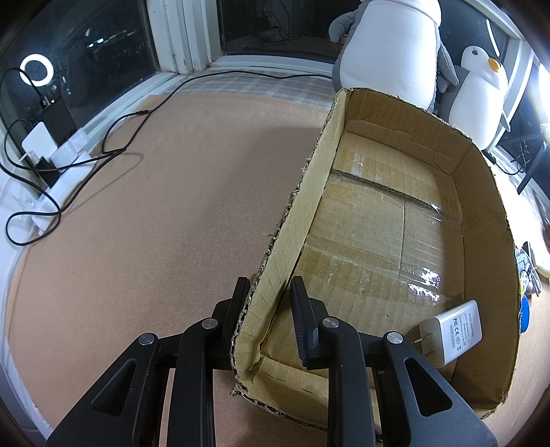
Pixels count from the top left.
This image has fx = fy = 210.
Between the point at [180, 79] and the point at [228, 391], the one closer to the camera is the point at [228, 391].
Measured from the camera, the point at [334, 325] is 7.5 centimeters away.
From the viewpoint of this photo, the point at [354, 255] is 14.2 centimeters away.
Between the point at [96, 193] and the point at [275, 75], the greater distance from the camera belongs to the point at [275, 75].
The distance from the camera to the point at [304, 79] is 32.9 centimeters.
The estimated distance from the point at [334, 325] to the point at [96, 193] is 26.8 centimeters.
